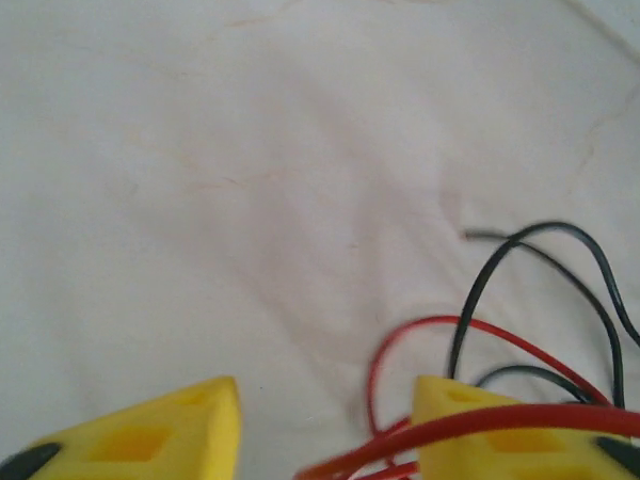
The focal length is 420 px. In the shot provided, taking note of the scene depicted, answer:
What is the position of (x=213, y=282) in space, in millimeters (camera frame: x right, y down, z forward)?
(-36, 14, 144)

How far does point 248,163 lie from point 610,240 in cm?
17.1

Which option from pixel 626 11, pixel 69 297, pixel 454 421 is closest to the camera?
pixel 454 421

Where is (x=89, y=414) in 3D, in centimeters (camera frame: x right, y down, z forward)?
(-6.8, 5.1, 12.2)

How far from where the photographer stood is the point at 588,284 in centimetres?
18.5

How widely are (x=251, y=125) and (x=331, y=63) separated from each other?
5.0 centimetres

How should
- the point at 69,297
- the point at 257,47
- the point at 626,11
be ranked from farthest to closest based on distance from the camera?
the point at 626,11, the point at 257,47, the point at 69,297

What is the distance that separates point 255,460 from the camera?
5.12 inches

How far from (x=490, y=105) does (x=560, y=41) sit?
0.245 feet

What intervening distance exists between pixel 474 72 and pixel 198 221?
0.154 metres

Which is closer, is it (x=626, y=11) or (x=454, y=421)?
(x=454, y=421)

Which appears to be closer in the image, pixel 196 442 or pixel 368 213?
pixel 196 442

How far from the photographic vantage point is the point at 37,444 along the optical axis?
65mm

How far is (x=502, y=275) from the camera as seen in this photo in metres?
0.175

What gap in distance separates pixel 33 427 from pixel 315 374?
8.4 centimetres

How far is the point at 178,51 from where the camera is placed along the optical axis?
168 millimetres

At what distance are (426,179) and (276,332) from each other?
0.091 m

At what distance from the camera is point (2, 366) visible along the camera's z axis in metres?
0.120

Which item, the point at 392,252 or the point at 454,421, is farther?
the point at 392,252

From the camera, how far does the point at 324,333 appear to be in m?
0.148

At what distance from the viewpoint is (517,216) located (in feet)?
0.612

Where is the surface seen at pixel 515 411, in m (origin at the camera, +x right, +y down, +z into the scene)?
(0.031, 0.027, 0.065)

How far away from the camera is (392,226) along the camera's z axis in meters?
0.168
